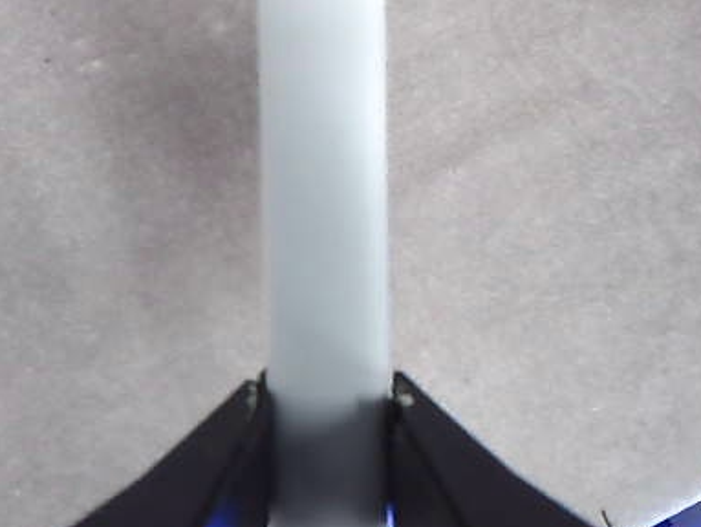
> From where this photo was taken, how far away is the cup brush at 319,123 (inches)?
5in
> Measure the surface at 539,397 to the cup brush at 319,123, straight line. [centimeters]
22cm
